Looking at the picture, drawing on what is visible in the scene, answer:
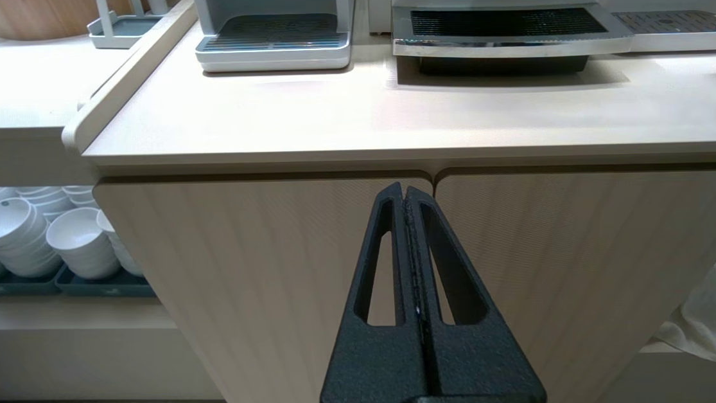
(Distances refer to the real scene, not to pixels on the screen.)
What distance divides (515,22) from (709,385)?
0.876 meters

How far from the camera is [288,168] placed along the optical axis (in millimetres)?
480

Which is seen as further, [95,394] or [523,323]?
[95,394]

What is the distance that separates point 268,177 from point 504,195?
0.274m

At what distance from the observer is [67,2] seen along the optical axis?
0.721 meters

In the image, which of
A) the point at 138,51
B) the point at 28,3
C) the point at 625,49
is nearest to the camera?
the point at 625,49

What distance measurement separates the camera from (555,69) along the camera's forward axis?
0.561m

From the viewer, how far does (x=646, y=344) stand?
77.3cm

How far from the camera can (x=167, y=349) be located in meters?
0.931

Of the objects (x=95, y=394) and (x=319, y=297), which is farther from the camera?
(x=95, y=394)

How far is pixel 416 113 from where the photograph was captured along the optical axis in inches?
19.78

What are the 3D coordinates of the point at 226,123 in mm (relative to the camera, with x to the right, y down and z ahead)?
(-155, -91, 499)

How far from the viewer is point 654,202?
19.16 inches

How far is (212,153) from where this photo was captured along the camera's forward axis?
0.455 m

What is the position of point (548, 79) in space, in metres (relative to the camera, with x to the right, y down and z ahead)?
(0.255, -0.162, 0.554)

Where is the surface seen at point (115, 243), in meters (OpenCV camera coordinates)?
(-0.501, 0.087, 0.869)

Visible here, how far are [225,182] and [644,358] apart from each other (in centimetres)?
83.8

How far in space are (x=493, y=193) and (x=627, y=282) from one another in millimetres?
287

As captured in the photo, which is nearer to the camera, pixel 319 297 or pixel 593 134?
pixel 593 134

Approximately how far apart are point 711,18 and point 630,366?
63.0 centimetres

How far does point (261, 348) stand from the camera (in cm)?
73.2

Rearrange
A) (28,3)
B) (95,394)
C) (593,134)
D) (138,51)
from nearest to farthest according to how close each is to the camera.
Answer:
1. (593,134)
2. (138,51)
3. (28,3)
4. (95,394)

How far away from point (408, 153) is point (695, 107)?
353 millimetres
